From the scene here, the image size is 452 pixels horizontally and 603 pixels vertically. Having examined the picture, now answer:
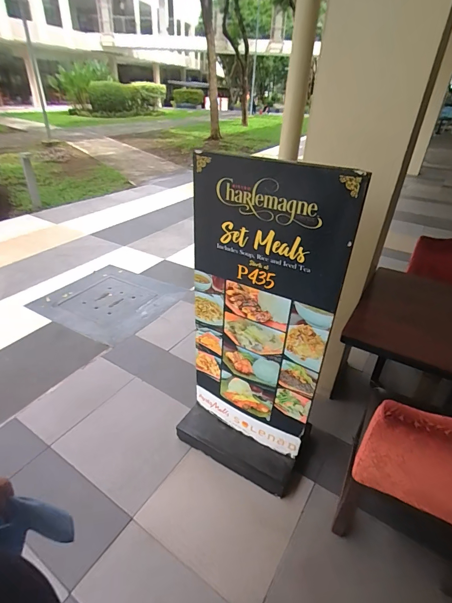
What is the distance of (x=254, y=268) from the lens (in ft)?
4.142

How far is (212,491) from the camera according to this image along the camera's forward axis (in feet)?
5.135

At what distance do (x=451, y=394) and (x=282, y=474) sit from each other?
0.947 meters

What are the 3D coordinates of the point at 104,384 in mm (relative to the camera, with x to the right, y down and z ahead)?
(-752, 513, 2052)

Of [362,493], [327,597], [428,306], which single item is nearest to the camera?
[327,597]

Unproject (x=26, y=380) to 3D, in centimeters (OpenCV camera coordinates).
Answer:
(-128.0, 50.8, 211.9)

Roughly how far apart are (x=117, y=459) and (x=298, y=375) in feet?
3.303

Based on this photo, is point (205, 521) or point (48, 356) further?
point (48, 356)

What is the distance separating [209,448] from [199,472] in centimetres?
12.0

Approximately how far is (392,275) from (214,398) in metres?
1.306

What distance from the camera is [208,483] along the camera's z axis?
1.596 m

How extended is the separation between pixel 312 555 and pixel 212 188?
1505mm

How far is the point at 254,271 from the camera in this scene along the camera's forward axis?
4.163 ft

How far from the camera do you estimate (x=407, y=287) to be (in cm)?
197.9

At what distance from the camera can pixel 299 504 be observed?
1508 millimetres

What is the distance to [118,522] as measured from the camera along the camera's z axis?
140.6 centimetres

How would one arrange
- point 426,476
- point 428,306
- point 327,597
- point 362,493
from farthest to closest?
point 428,306
point 362,493
point 327,597
point 426,476

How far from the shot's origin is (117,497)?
149.5cm

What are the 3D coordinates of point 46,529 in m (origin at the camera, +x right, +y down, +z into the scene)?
(-0.425, 0.539, 0.780)

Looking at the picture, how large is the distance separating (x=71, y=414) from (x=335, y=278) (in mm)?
1581

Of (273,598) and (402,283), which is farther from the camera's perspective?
(402,283)

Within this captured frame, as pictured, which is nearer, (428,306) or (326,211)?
(326,211)

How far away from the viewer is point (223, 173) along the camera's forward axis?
114.3 cm
